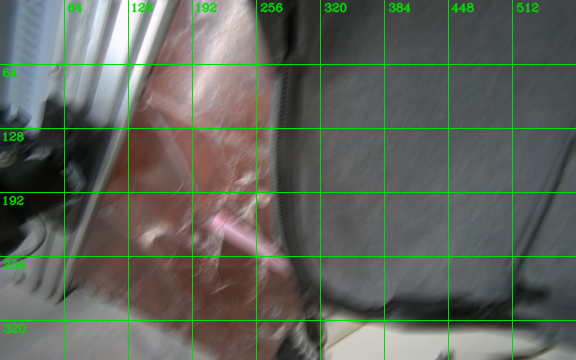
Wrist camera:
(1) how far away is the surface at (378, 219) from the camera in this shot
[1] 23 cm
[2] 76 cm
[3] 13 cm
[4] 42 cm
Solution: [3]
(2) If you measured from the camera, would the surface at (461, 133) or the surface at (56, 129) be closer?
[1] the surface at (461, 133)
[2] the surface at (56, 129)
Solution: [1]
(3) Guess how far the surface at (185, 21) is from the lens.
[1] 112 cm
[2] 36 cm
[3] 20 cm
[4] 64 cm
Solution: [3]
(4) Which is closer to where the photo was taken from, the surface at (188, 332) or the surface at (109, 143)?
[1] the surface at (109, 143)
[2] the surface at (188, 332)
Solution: [1]
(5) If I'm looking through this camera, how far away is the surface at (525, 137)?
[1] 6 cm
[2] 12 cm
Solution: [2]
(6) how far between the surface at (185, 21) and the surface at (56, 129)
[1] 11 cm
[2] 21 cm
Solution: [2]
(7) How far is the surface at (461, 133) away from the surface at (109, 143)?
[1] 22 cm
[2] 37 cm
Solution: [2]
